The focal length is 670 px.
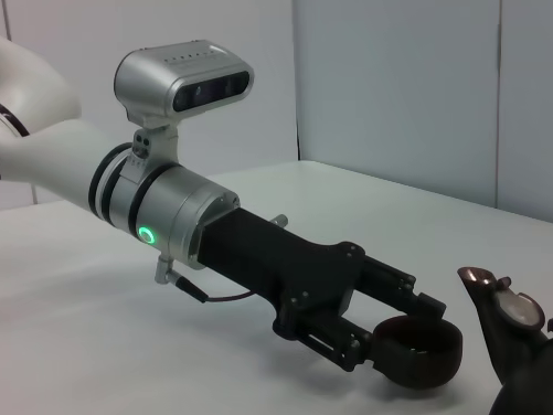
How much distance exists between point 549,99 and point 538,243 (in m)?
0.152

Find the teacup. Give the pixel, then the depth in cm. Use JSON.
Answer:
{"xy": [418, 355], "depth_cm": 36.9}

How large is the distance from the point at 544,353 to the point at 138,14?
0.754m

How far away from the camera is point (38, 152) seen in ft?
1.510

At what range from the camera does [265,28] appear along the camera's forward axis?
991 millimetres

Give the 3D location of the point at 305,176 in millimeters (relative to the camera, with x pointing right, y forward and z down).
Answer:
(42, 971, -46)

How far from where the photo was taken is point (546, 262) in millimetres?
592

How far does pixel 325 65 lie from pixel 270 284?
0.639 m

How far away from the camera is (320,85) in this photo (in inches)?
39.32

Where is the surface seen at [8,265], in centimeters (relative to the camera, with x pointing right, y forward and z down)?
(-25.4, 65.0, 5.5)

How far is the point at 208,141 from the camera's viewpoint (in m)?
0.985

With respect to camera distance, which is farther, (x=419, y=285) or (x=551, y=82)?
(x=551, y=82)

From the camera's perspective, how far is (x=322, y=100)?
100.2 cm

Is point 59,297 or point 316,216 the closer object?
point 59,297

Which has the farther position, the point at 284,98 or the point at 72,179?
the point at 284,98

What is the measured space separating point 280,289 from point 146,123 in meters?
0.131

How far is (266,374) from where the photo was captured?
423 mm

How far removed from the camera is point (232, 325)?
1.626 feet
